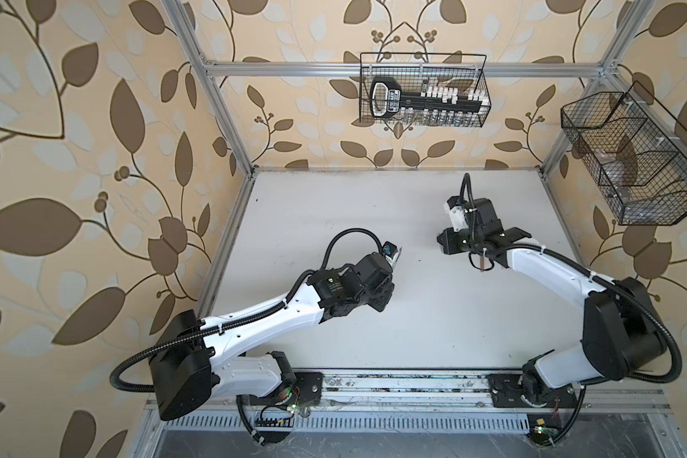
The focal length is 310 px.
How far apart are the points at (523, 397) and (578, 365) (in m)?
0.259
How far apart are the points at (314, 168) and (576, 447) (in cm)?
111.8
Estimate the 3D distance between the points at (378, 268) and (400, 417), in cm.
39.2
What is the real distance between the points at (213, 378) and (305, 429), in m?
0.351
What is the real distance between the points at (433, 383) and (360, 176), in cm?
73.1
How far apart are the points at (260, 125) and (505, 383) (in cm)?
107.3
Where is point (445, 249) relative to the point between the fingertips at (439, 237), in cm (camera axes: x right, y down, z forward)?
-0.7, 1.7, -10.8
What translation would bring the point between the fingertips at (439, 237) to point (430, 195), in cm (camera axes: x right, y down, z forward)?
-1.7, -12.0, 5.4
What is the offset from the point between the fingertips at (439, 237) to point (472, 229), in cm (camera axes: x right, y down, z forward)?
3.8, -4.0, -18.4
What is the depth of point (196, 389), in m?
0.411
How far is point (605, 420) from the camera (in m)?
0.708
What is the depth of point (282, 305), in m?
0.491
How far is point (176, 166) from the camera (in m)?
0.841
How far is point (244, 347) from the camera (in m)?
0.460
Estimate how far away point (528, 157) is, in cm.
121.4
